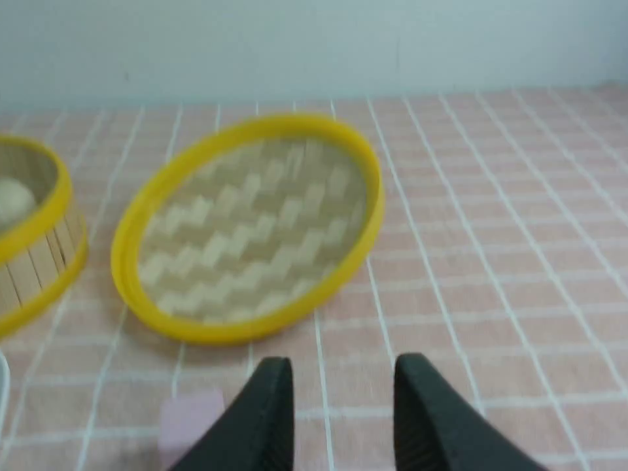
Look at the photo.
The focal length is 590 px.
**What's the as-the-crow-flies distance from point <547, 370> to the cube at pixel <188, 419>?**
Around 23.6 centimetres

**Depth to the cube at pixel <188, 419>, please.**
Around 32.7 centimetres

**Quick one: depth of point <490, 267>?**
Around 48.8 centimetres

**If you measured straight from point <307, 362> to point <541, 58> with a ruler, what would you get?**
Around 57.5 centimetres

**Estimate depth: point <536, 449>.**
Around 34.7 centimetres

